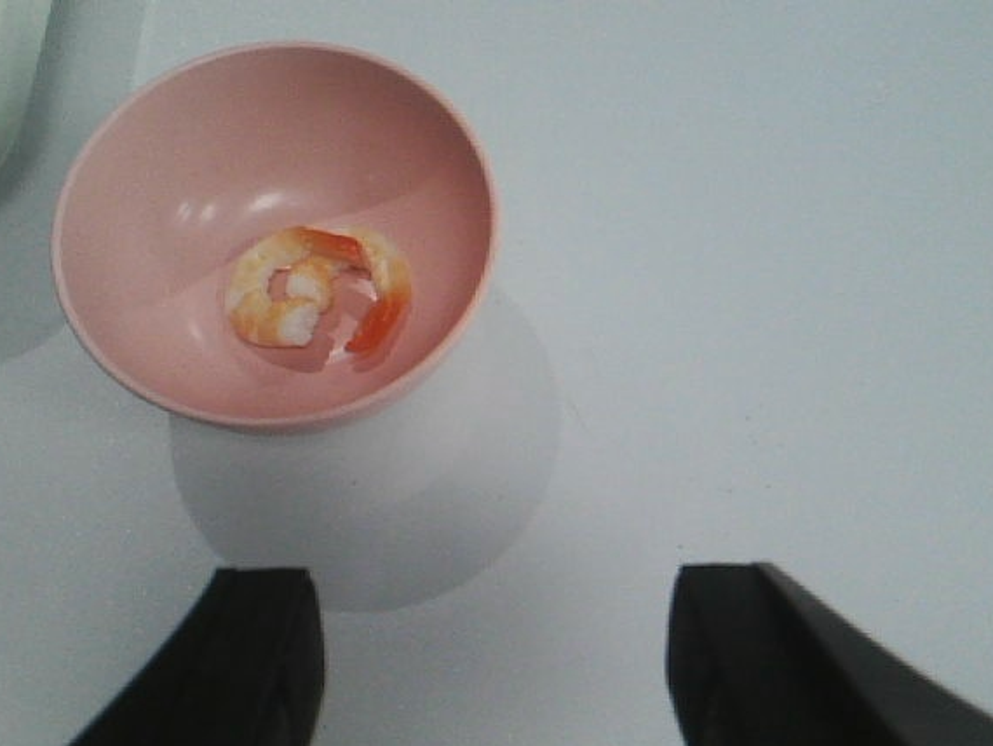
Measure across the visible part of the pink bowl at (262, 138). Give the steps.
Real span ~ 13.2 cm
Edge pixels: (54, 235), (493, 235)
Span in the image = 493 - 54 = 439 px
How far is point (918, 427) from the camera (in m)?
0.31
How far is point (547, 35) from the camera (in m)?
0.37
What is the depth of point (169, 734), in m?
0.08
